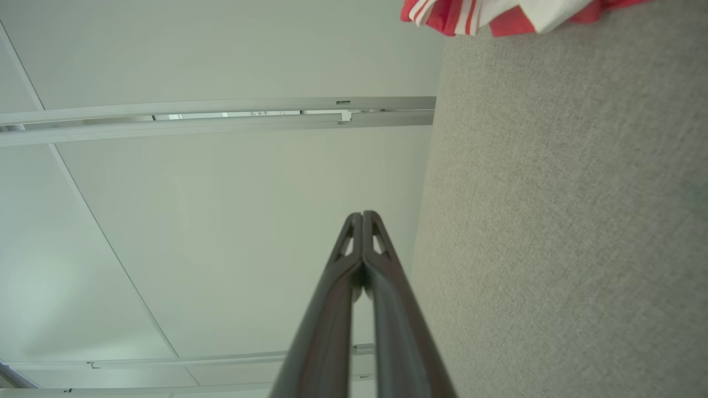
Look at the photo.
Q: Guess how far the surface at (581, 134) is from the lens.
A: 13.6 centimetres.
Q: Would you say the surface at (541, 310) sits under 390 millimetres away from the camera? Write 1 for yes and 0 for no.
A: 1
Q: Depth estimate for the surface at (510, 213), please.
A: 19.7 centimetres.
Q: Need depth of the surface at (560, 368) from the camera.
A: 15.9 centimetres.
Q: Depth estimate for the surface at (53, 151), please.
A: 63.9 centimetres.
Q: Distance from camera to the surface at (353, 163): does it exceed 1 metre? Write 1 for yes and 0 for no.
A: 0
